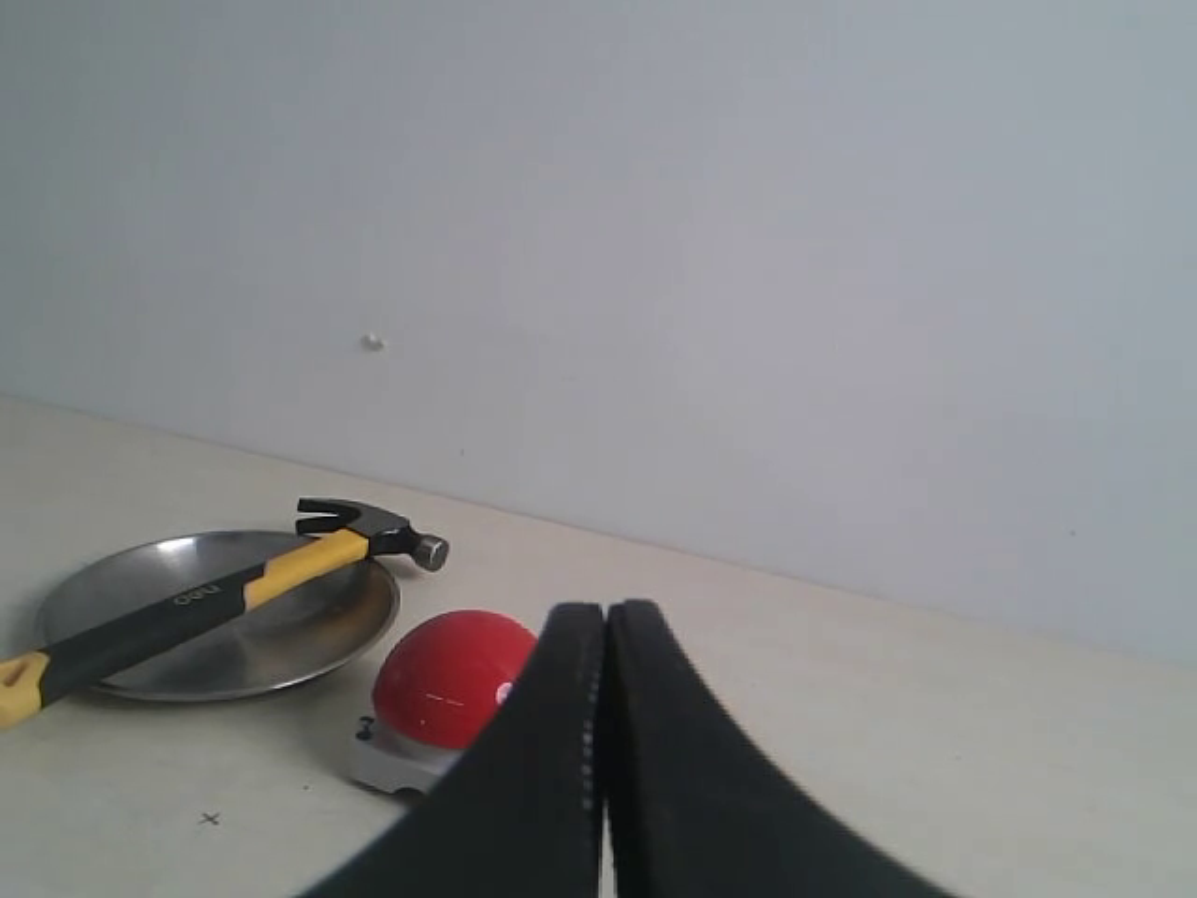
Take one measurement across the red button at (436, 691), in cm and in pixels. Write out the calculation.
Physical size ≈ 6.7 cm
Endpoints: (408, 737), (486, 613)
Apparent size = sqrt((486 - 408)^2 + (737 - 613)^2) = 146 px
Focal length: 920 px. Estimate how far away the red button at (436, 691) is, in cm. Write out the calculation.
Depth = focal length * physical size / apparent size = 920 * 6.7 / 146 = 42.2 cm
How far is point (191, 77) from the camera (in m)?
0.770
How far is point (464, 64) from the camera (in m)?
0.690
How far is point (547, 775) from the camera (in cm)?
7.7
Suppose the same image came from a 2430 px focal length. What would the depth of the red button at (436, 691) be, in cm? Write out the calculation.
Depth = focal length * physical size / apparent size = 2430 * 6.7 / 146 = 111.5 cm
